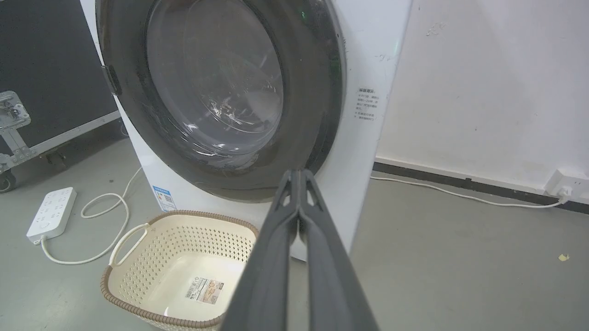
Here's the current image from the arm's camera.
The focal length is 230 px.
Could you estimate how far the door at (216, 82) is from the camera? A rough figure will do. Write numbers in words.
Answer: Forty-five centimetres.
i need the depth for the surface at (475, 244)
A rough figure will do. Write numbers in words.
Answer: Sixty-seven centimetres.
